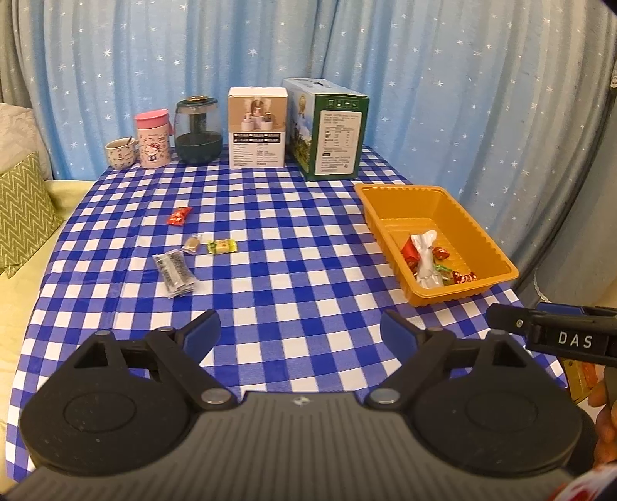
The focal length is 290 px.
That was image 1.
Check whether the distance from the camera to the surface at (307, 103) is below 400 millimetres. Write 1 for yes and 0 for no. 0
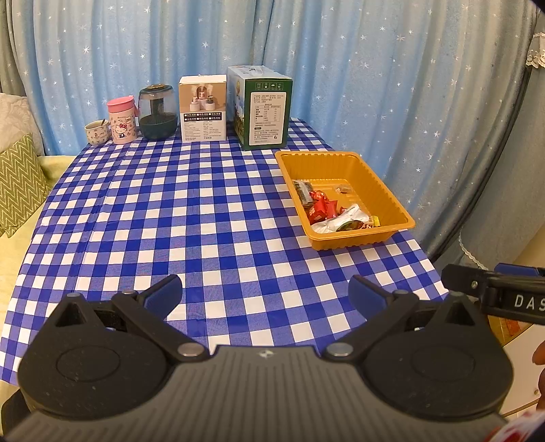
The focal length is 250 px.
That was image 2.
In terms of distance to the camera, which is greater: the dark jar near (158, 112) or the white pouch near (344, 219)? dark jar
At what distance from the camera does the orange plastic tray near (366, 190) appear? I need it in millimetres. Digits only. 533
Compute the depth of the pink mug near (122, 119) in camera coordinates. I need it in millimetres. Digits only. 645
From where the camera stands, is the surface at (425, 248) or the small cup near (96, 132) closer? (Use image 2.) small cup near (96, 132)
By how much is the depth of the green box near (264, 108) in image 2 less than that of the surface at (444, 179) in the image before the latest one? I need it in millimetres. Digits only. 403
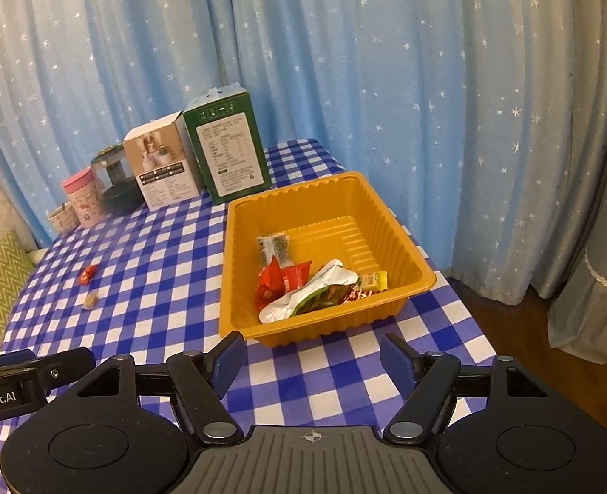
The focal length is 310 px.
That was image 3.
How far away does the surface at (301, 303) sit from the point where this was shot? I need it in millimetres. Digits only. 331
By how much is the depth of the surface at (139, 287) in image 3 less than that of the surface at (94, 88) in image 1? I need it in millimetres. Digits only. 305
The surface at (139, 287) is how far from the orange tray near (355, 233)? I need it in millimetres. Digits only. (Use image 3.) 353
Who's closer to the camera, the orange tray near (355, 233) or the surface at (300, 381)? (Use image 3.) surface at (300, 381)
